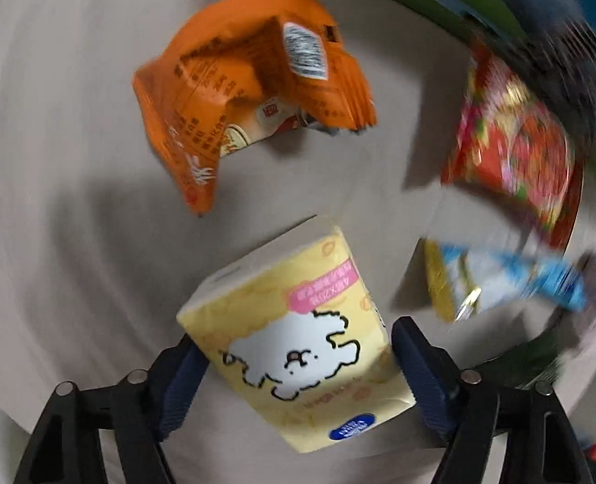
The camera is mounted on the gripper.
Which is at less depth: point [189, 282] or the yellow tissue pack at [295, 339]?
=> yellow tissue pack at [295, 339]
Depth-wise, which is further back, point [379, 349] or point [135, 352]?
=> point [135, 352]
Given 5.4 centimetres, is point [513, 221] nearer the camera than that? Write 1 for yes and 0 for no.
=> 0
